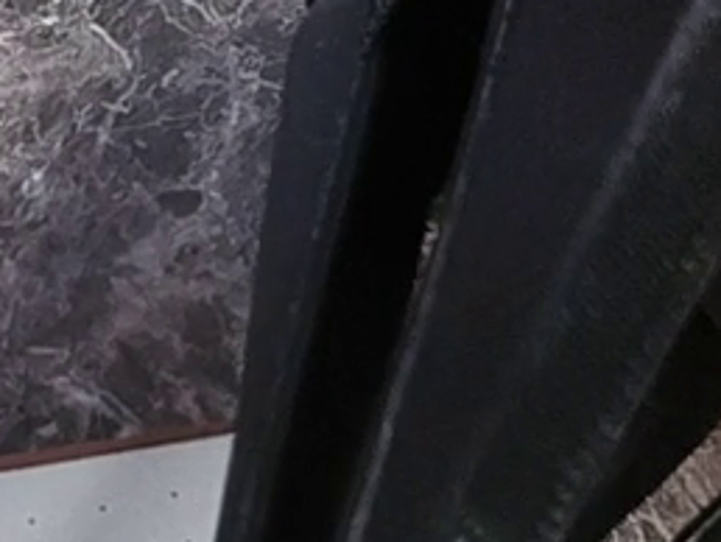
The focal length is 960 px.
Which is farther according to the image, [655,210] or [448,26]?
[448,26]

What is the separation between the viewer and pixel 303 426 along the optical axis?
0.269 feet

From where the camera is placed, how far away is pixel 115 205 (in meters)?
0.342

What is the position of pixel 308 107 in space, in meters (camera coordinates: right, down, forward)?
(-0.005, -0.016, 0.091)

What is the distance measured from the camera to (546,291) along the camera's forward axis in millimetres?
56

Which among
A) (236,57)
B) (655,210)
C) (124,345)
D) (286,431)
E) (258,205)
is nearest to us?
(655,210)

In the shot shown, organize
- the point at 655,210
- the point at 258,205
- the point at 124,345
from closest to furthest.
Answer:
the point at 655,210, the point at 124,345, the point at 258,205

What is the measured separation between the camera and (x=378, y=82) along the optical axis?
0.278ft

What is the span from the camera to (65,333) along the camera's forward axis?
0.297m

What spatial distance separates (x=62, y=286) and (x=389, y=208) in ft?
0.810

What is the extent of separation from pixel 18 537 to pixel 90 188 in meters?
0.160

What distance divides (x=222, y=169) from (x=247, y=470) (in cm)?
29.3

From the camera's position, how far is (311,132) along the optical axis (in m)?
0.090

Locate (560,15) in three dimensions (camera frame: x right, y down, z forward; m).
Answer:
(0.013, -0.017, 0.061)

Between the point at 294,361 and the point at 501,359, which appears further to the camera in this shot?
the point at 294,361

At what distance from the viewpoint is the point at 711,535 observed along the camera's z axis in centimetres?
8.0

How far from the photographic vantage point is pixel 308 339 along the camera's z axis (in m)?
0.082

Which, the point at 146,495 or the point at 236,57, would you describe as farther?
the point at 236,57

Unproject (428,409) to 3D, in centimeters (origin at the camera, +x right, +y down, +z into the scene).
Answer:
(0.5, 0.9, 6.3)

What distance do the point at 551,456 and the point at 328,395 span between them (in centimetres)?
2.8

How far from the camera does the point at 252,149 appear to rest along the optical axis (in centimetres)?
37.9

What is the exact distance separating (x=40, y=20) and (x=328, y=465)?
39.1cm
